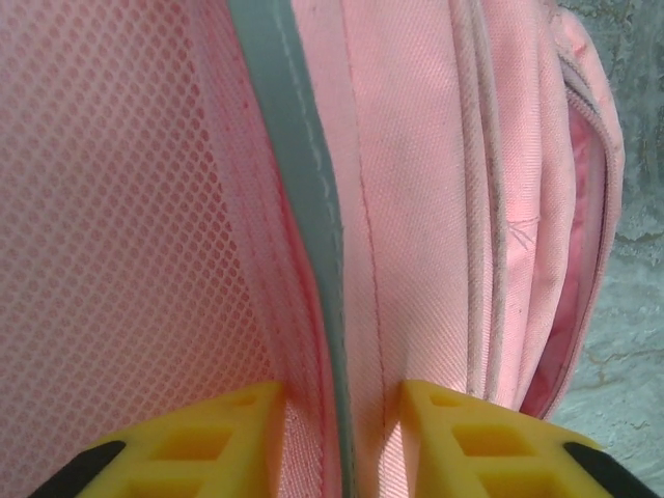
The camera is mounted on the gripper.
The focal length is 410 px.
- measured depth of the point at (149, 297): 92 mm
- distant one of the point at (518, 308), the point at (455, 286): The point at (518, 308)
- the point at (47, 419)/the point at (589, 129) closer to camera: The point at (47, 419)
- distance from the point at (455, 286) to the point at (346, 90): 57 mm
